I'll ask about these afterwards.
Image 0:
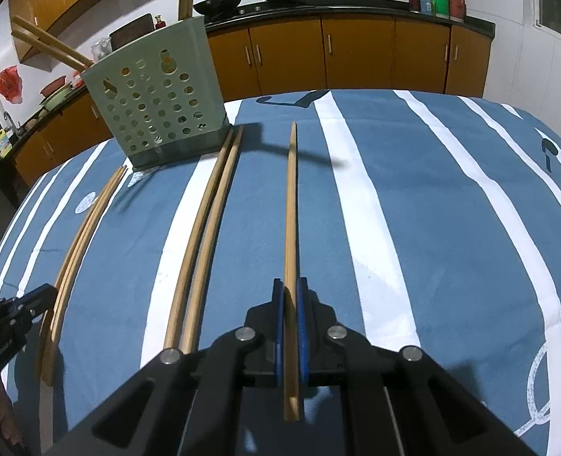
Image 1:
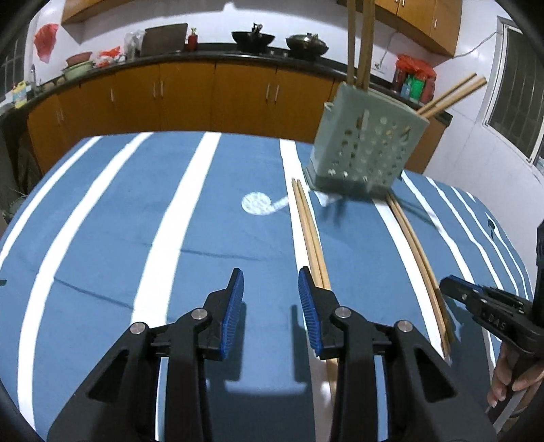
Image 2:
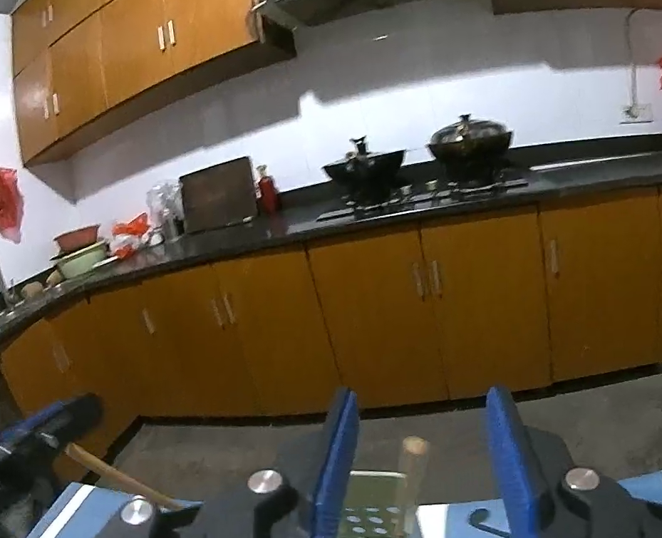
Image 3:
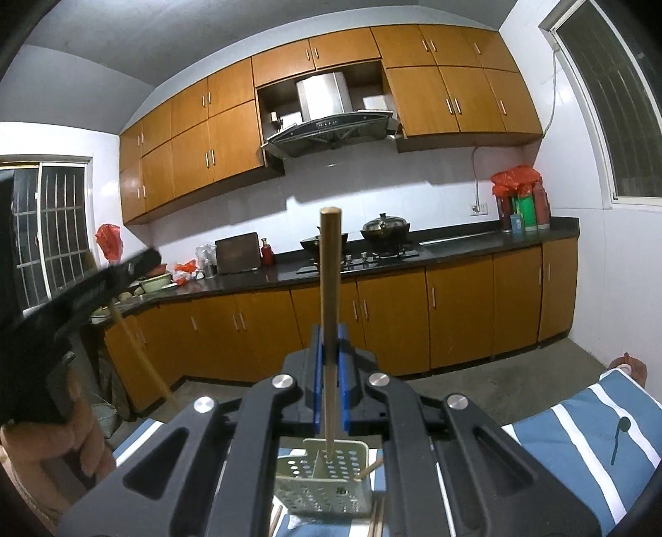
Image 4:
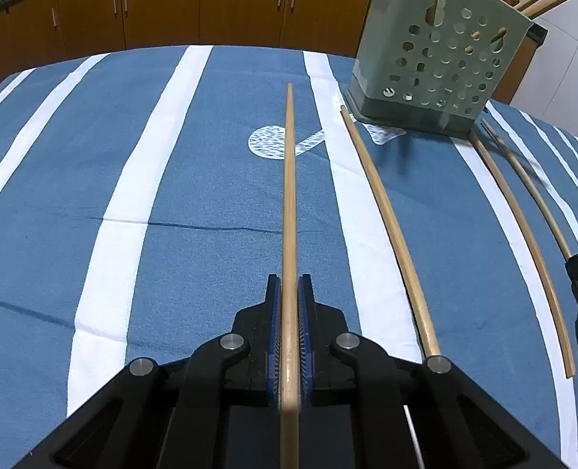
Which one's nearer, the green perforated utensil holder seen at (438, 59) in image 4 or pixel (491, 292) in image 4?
pixel (491, 292) in image 4
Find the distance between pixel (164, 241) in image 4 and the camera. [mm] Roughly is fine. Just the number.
139
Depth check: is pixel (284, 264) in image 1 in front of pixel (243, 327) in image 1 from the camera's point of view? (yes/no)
no
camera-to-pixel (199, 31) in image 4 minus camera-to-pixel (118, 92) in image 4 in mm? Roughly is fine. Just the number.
851
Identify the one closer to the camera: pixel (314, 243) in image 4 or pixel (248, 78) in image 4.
pixel (314, 243) in image 4
